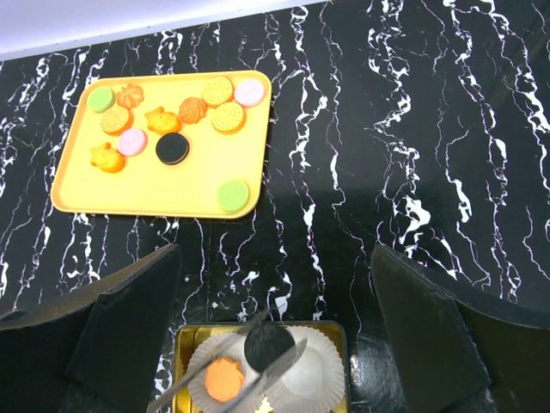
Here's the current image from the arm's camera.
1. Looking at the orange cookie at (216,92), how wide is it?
0.046m
